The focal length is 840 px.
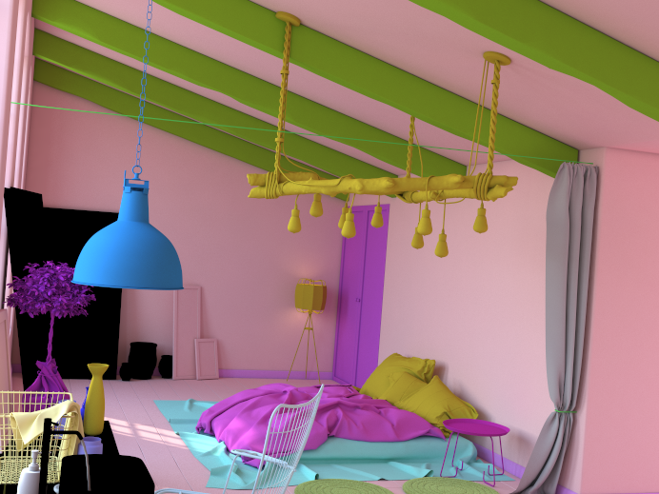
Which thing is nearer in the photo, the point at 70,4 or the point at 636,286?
the point at 636,286

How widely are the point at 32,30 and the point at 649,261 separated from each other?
6.37 m

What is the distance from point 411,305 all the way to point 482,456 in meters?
2.32

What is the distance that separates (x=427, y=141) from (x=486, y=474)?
10.8 feet

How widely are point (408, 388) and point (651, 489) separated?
263cm

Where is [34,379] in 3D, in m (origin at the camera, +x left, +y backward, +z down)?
(2.07, -5.93, 0.93)

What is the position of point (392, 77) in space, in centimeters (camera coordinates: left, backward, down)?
(-49, -658, -132)

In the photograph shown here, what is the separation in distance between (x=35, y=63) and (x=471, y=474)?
7.53 meters

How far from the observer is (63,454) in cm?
394

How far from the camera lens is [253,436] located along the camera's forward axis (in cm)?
752

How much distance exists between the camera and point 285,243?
12.2 metres

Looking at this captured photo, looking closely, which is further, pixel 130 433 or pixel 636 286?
pixel 130 433

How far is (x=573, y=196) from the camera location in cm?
685

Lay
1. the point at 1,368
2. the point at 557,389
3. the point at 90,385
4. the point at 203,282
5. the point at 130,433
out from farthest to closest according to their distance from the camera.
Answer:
the point at 203,282, the point at 130,433, the point at 557,389, the point at 90,385, the point at 1,368

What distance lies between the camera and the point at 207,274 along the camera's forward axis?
11.9 metres

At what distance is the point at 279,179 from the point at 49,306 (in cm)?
222

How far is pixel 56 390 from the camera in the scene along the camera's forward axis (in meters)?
4.65

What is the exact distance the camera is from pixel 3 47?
426cm

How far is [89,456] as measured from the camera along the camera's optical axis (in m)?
3.63

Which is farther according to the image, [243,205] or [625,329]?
[243,205]

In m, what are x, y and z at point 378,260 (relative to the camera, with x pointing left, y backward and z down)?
(-0.65, -11.22, 0.18)

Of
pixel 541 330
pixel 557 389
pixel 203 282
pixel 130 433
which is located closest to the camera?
pixel 557 389

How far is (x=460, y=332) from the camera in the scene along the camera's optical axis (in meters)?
8.92
